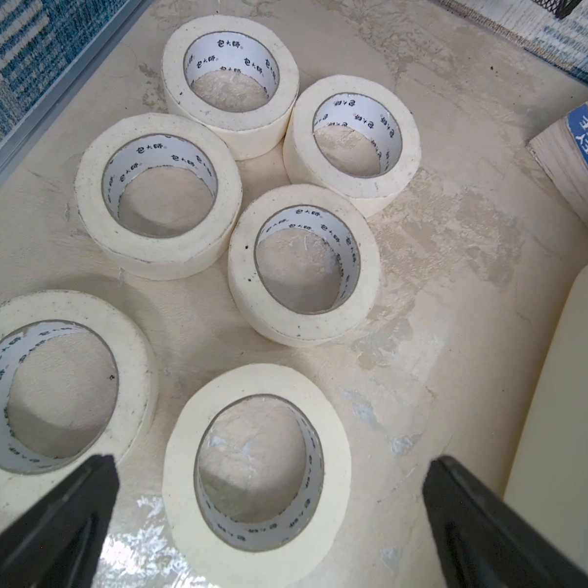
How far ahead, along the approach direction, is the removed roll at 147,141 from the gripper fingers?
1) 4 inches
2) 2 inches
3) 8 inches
3
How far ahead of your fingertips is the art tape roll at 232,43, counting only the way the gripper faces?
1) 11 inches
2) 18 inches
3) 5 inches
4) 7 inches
1
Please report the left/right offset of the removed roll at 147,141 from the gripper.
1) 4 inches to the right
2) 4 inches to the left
2
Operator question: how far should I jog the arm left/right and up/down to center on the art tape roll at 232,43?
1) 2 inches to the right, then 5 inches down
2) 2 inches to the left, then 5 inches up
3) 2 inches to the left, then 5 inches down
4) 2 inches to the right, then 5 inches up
2
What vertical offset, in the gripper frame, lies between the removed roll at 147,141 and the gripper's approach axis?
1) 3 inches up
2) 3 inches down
1
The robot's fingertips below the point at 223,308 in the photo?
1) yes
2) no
1
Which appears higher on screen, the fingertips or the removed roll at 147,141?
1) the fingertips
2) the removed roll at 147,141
2
